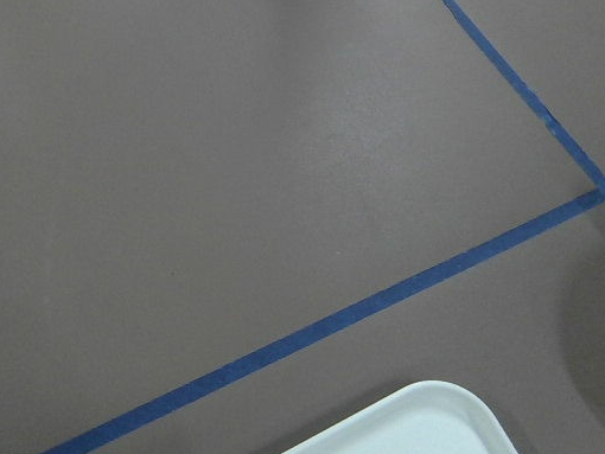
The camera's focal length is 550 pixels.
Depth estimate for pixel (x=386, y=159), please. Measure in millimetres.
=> Roughly 357 millimetres.
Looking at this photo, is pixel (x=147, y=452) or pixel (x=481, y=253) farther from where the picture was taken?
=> The more distant is pixel (x=481, y=253).
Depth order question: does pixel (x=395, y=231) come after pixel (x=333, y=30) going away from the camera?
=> nope
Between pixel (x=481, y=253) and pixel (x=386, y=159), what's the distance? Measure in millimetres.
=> That's roughly 83 millimetres.
